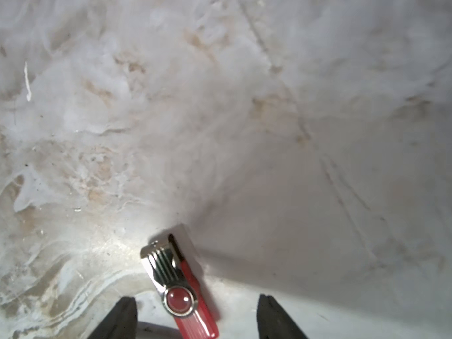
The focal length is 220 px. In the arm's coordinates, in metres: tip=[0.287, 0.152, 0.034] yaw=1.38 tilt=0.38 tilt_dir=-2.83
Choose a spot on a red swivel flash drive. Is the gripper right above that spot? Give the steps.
Red swivel flash drive: at (181, 289)
Going straight down, the gripper lands at: (207, 279)
Gap right in the picture ≈ -0.011 m
Gap up in the picture ≈ 0.000 m
Picture right, in the arm's axes = (cos(yaw), sin(yaw)) = (cos(1.38), sin(1.38)) = (0.190, 0.982)
Picture up, in the arm's axes = (-sin(yaw), cos(yaw)) = (-0.982, 0.190)
Move = gap right × picture right + gap up × picture up = -0.011 × (0.190, 0.982) + 0.000 × (-0.982, 0.190) = (-0.002, -0.011) m
New position = tip + move = (0.287, 0.152) + (-0.002, -0.011) = (0.285, 0.141) m
Distance to move = √((-0.002)² + (-0.011)²) = 0.011 m
Lined up (within 0.02 m)? 0.011 < 0.02, so yes
